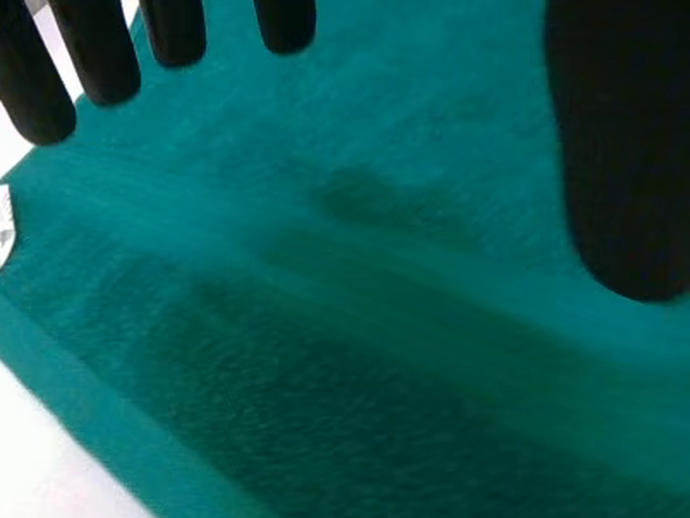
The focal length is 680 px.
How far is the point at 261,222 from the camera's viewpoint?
24.5 cm

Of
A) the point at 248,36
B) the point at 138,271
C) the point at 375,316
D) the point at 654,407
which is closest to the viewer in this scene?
the point at 654,407

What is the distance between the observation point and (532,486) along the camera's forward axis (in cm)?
15.2

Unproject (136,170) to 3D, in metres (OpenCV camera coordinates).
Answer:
(-0.097, -0.041, 0.305)

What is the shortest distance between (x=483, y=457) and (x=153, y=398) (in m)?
0.104

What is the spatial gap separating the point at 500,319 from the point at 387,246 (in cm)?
4.7

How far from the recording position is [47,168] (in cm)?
34.6

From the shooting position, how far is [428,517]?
0.512 feet

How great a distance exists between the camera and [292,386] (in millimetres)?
193

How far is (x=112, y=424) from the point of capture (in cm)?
20.8

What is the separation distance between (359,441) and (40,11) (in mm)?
639

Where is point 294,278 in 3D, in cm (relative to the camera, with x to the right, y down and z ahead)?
(-1.7, 0.6, 22.0)

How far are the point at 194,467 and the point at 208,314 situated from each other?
55 mm

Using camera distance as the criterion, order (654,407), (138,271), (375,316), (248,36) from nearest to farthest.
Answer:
(654,407), (375,316), (138,271), (248,36)

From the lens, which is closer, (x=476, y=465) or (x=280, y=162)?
(x=476, y=465)

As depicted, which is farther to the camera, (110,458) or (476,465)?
(110,458)

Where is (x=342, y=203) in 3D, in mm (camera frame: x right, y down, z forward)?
(-1, -19, 233)

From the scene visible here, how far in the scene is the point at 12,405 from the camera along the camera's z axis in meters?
0.237

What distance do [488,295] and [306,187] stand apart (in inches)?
3.42

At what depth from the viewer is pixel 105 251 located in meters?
0.273

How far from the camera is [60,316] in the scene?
0.257 m

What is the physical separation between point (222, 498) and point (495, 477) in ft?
0.230

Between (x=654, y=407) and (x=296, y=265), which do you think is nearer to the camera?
(x=654, y=407)
